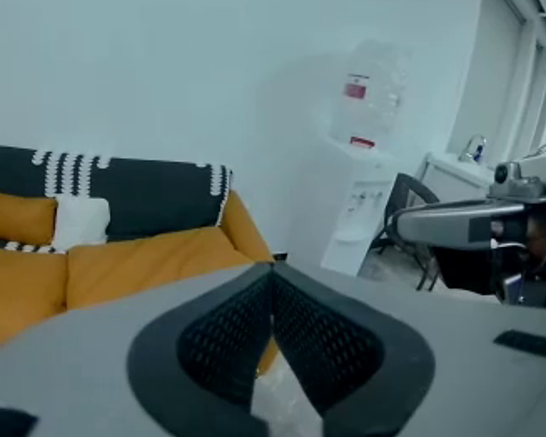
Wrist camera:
What's the range from the camera to the spot at pixel [217, 64]?
1: 314.9 cm
2: 84.1 cm
3: 202.8 cm
4: 130.6 cm
Answer:
2
Tell me if the spot at pixel [199, 179] is nearer to the camera than 40 cm.
1: No
2: Yes
Answer:
1
Please identify which of the spot at pixel [286, 185] and the spot at pixel [139, 251] is nearest the camera.
1: the spot at pixel [139, 251]
2: the spot at pixel [286, 185]
Answer:
1
In three-dimensional space, how far apart are the spot at pixel [217, 64] and the spot at pixel [349, 282]?
1: 65.1 cm
2: 236.3 cm
3: 153.8 cm
4: 100.1 cm
Answer:
4
